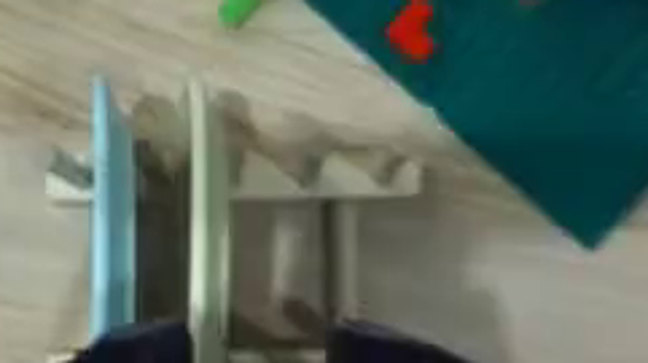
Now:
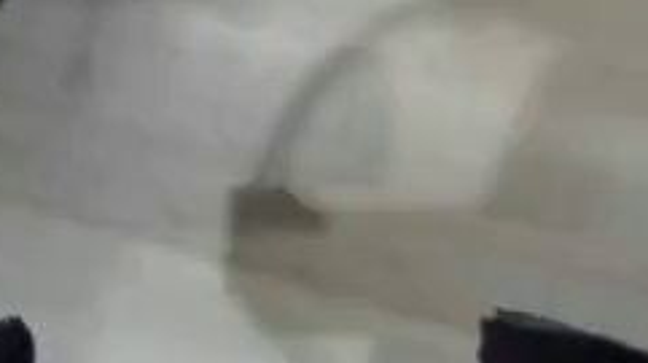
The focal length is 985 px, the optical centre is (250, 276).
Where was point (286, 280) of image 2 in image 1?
out of view
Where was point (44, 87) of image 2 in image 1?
out of view
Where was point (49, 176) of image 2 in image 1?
out of view
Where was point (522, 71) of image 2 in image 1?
out of view
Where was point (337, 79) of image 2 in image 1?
out of view
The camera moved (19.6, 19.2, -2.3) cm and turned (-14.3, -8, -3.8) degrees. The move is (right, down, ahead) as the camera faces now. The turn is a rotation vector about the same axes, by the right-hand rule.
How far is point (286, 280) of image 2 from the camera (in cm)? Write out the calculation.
Match in image 1: out of view, so can't triangulate
Depth by eye ~ 38.8 cm
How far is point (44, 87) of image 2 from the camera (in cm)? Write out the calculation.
Match in image 1: out of view, so can't triangulate
Depth by eye ~ 38.7 cm
